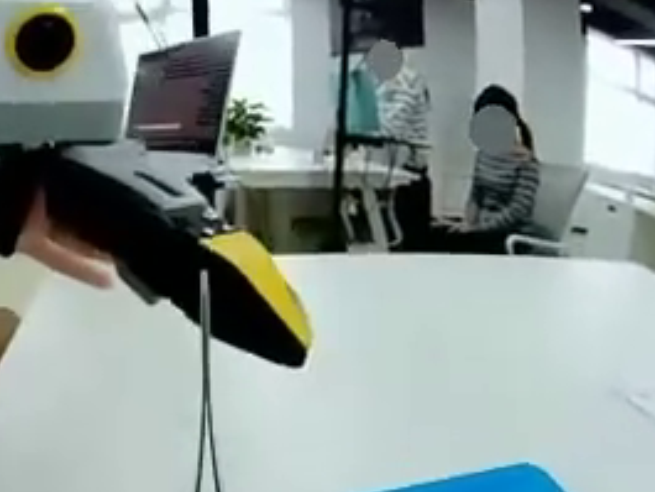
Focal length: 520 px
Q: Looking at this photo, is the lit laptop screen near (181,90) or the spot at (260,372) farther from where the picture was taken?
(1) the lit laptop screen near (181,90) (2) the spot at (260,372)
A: (1) the lit laptop screen near (181,90)
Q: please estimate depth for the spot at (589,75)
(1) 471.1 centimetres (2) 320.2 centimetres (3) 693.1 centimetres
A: (1) 471.1 centimetres
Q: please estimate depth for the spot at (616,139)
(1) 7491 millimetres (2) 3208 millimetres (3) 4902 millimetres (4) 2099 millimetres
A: (3) 4902 millimetres
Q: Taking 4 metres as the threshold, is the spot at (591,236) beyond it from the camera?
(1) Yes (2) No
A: (2) No
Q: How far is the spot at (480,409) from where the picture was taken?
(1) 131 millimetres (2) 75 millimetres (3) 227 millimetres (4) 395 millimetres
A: (4) 395 millimetres
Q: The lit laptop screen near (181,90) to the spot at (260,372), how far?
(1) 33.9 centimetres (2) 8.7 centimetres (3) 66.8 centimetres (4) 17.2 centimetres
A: (3) 66.8 centimetres
